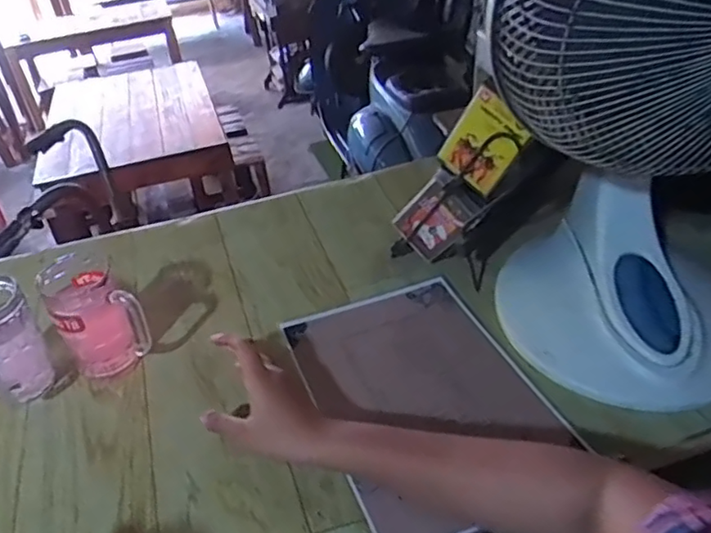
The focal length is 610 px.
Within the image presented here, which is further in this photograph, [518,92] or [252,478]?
[252,478]

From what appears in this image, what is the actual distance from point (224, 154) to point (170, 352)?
1789 millimetres

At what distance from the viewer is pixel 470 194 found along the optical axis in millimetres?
684

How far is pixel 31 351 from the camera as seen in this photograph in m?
0.615

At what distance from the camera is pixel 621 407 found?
0.604 meters

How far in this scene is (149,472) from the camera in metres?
0.567

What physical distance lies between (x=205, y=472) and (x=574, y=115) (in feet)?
1.421

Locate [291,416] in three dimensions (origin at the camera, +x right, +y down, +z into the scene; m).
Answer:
(-0.056, 0.131, 0.533)

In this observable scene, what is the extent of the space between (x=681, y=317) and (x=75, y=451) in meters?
0.617

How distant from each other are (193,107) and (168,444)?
236.9cm

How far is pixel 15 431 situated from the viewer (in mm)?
610

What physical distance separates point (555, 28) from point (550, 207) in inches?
19.35

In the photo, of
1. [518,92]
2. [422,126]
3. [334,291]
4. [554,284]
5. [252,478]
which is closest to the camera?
[518,92]

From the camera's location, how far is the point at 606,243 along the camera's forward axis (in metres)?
0.660

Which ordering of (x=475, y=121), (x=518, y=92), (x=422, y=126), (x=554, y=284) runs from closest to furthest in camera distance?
(x=518, y=92)
(x=475, y=121)
(x=554, y=284)
(x=422, y=126)

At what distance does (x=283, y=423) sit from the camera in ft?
1.733

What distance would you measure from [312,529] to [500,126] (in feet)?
1.334

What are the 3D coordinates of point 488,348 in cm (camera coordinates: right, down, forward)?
(14.3, 8.9, 67.7)

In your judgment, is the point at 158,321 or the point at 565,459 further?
the point at 158,321

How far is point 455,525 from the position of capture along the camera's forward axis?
50.7 cm

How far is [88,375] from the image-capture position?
654mm

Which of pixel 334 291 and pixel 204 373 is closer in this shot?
pixel 204 373

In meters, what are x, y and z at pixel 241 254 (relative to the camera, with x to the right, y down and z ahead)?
(-0.155, -0.016, 0.823)
